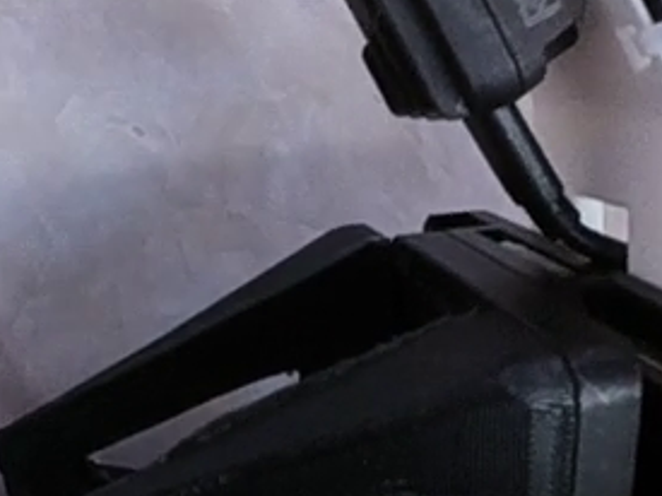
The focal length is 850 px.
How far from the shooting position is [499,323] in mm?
100

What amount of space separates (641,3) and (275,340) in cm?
7.9

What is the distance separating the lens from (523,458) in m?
0.09

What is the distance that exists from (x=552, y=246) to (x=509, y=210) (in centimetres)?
19.2

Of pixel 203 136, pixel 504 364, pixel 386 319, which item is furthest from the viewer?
pixel 203 136

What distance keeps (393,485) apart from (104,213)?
0.378 ft

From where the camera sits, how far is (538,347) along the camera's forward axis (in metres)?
0.09

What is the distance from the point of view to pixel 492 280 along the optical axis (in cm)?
11.5

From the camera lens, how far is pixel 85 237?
17.7 cm

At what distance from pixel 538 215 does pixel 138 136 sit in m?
0.11

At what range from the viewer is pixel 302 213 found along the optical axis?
9.16 inches

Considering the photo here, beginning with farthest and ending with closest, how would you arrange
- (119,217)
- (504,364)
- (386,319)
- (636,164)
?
(119,217)
(386,319)
(636,164)
(504,364)

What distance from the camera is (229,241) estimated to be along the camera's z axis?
0.683 feet

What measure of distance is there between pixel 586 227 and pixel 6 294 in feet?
0.35

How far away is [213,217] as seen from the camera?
0.680ft

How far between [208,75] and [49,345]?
98mm

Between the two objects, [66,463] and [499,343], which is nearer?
[499,343]

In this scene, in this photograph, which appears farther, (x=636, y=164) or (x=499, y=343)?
(x=636, y=164)

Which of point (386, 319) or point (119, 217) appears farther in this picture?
point (119, 217)

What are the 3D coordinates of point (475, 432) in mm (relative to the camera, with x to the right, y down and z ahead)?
(15, 19, 86)

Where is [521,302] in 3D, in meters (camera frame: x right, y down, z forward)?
(0.024, 0.007, 0.106)

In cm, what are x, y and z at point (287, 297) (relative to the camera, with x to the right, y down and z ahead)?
(-0.7, 0.8, 14.0)

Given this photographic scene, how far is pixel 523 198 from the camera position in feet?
0.41
